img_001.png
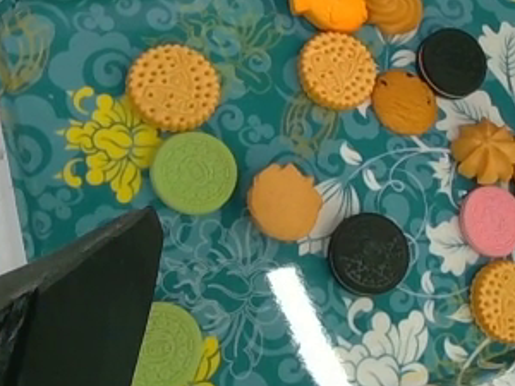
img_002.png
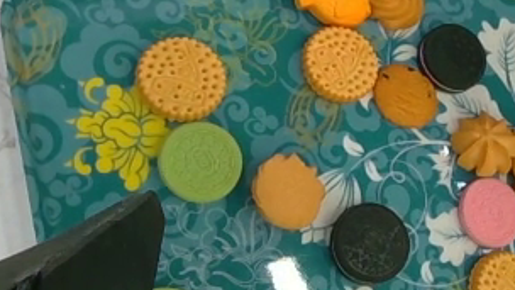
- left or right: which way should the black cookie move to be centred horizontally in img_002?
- Left.
